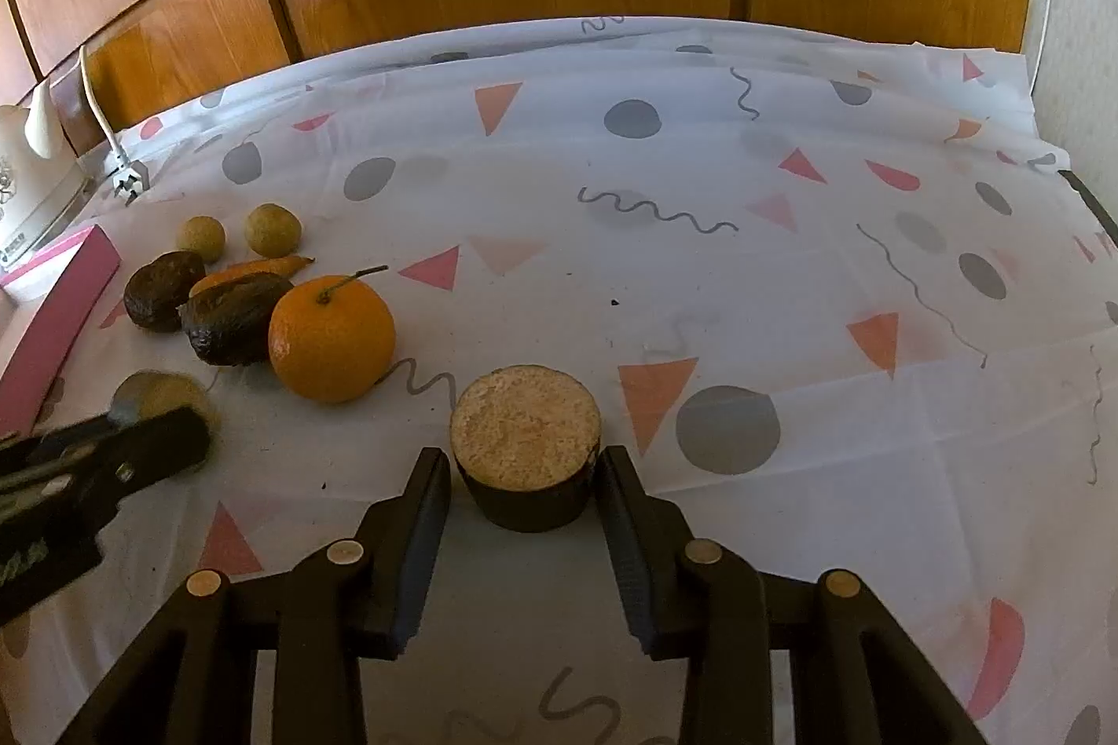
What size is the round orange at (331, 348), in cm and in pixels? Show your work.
Physical size ≈ 3.8 cm
Edge pixels: (331, 275), (331, 403)
Apparent size = 403 - 275 = 128 px
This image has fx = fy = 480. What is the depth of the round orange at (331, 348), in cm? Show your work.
Distance from the camera = focal length · physical size / apparent size = 480 · 3.8 / 128 = 14.2 cm
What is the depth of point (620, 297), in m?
0.162
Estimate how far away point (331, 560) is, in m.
0.073
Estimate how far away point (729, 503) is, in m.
0.110
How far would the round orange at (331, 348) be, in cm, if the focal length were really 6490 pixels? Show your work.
Distance from the camera = focal length · physical size / apparent size = 6490 · 3.8 / 128 = 192.7 cm
